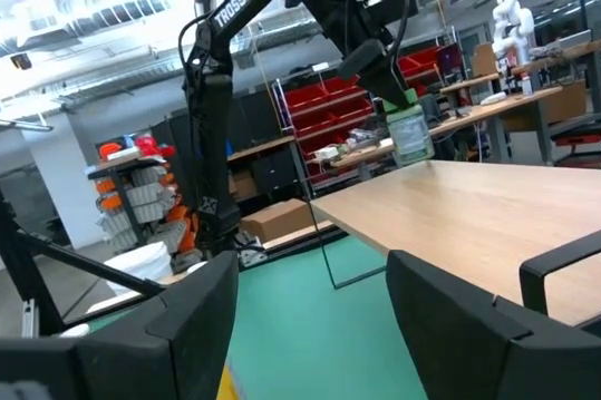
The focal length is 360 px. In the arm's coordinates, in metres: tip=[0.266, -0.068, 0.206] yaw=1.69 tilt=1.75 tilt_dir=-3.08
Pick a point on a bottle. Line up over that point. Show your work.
Bottle: at (406, 132)
Where the gripper would land: below the image
Gap right in the image: about 0.170 m
Gap up in the image: about 0.383 m
Image right, in the arm's axes = (cos(yaw), sin(yaw)) = (cos(1.69), sin(1.69)) = (-0.119, 0.993)
Image up, in the arm's axes = (-sin(yaw), cos(yaw)) = (-0.993, -0.119)
Move = gap right * image right + gap up * image up = 0.170 * (-0.119, 0.993) + 0.383 * (-0.993, -0.119) = (-0.401, 0.123) m
Target = tip + move = (0.266, -0.068) + (-0.401, 0.123) = (-0.135, 0.055) m
Distance to move = sqrt((-0.401)^2 + 0.123^2) = 0.419 m
Lined up to begin with (within 0.02 m)? 0.419 >= 0.02, so no
